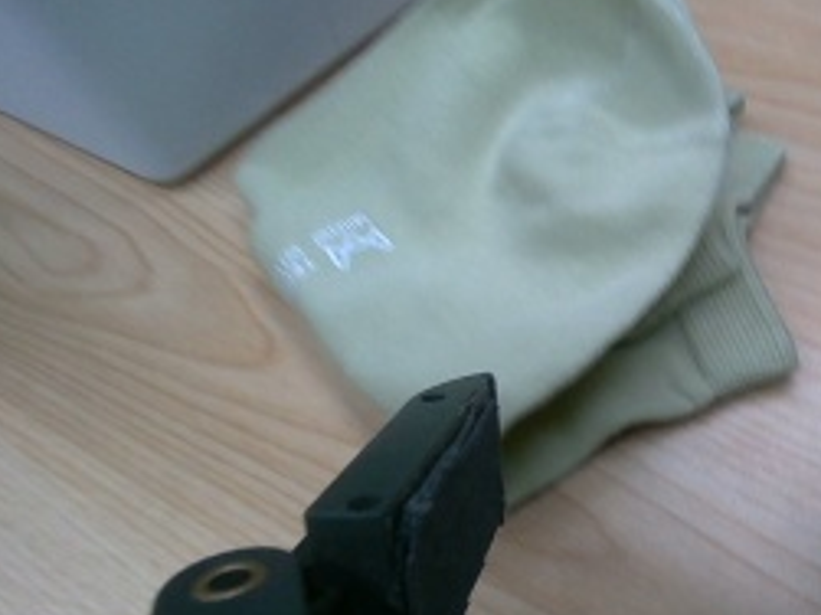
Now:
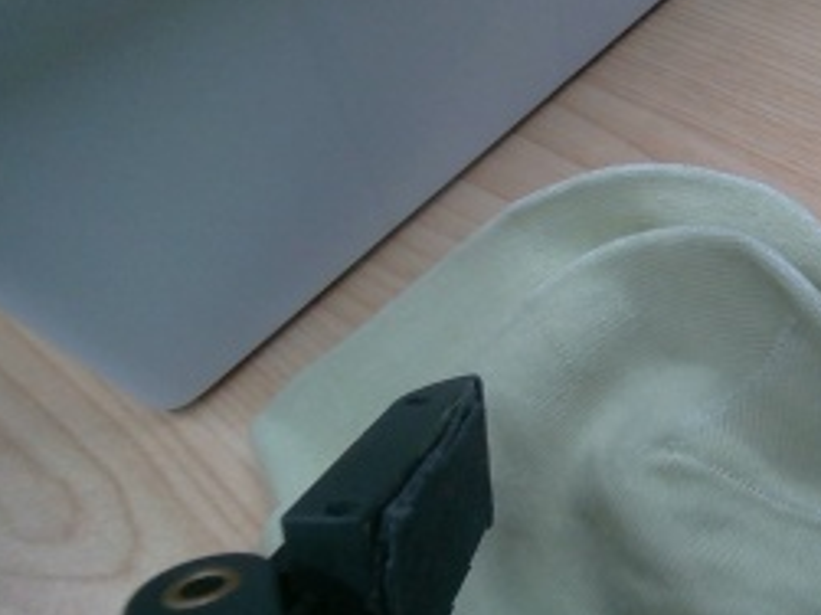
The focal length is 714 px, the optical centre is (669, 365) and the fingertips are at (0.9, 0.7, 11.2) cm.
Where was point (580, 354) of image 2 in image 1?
[489, 79]
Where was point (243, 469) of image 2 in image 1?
[231, 221]
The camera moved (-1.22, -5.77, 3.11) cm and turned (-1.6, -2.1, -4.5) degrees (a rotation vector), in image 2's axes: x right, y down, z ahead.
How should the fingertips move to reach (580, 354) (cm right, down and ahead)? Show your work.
Match in image 1: (489, 79)
Lens distortion: small
Corrected for the turn = (489, 79) rotated by (1.6, 2.1, 4.5) degrees = (538, 46)
Shift in y = 46 - 354 = -308 px
Pixels from centre = 46 - 365 = -319 px
Depth = (focal length * move down - pixels from centre * move ahead) / shift = (714 * (-5.77) - (-319) * 3.11) / (-308) = (-4119.78 - (-992.09)) / (-308) = -3127.69 / (-308) = 10.2 cm
Right of the camera = (x - centre x) * depth / focal length = (580 - 669) * 10.2 / 714 = -1.3 cm
Down from the camera = (y - centre y) * depth / focal length = (354 - 365) * 10.2 / 714 = -0.2 cm
From the fingertips = (right, down, depth) - fingertips = (-1.3, -0.2, 10.2) - (0.9, 0.7, 11.2) = (-2.2, -0.9, -1.0) cm
Between the fingers? maybe
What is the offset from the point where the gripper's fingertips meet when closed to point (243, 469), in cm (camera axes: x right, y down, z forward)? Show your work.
Match in image 1: (231, 221)
Lens distortion: small
Corrected for the turn = (231, 221) rotated by (1.6, 2.1, 4.5) degrees = (277, 171)
Shift in y = 171 - 469 = -298 px
Pixels from centre = 171 - 365 = -194 px
Depth = (focal length * move down - pixels from centre * move ahead) / shift = (714 * (-5.77) - (-194) * 3.11) / (-298) = (-4119.78 - (-603.34)) / (-298) = -3516.44 / (-298) = 11.8 cm
Right of the camera = (x - centre x) * depth / focal length = (243 - 669) * 11.8 / 714 = -7.0 cm
Down from the camera = (y - centre y) * depth / focal length = (469 - 365) * 11.8 / 714 = 1.7 cm
From the fingertips = (right, down, depth) - fingertips = (-7.0, 1.7, 11.8) - (0.9, 0.7, 11.2) = (-7.9, 1.0, 0.6) cm
Between the fingers? no
